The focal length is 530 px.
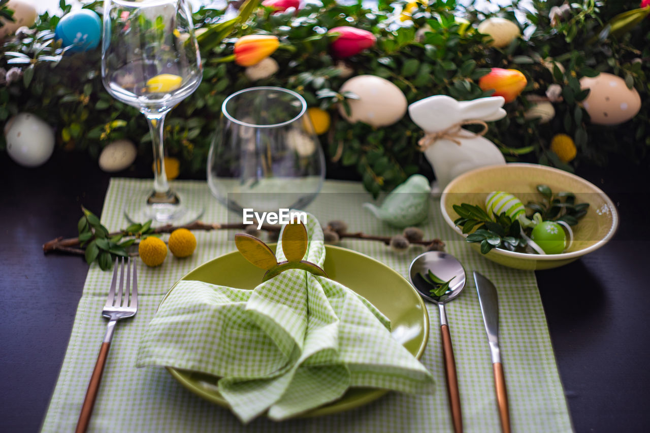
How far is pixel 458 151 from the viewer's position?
2.29 feet

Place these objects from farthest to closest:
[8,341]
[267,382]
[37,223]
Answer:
[37,223]
[8,341]
[267,382]

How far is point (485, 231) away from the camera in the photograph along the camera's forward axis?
22.4 inches

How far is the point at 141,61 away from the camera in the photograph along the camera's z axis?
578 millimetres

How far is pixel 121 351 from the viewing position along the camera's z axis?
493 mm

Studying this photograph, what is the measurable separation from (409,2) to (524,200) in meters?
0.36

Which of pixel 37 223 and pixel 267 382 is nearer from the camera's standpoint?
pixel 267 382

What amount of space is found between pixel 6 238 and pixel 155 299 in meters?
0.23

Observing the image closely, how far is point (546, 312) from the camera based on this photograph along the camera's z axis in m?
0.56

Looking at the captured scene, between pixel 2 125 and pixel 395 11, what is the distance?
61cm

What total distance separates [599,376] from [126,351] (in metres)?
0.44

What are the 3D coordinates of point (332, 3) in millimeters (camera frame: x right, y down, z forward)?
(12, -321, 798)

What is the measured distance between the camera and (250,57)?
2.36 ft

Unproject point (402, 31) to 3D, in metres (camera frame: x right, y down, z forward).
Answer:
(0.11, -0.25, 0.73)

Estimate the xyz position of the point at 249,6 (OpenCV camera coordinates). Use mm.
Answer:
(-106, -295, 744)

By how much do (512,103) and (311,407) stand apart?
557 millimetres

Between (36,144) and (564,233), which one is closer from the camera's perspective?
(564,233)

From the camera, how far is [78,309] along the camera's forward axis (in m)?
0.54

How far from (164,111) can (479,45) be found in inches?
18.0

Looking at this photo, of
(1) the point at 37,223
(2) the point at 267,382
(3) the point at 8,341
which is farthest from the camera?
(1) the point at 37,223

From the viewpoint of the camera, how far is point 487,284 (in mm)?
572

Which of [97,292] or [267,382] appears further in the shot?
[97,292]

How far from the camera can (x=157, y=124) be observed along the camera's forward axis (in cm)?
63
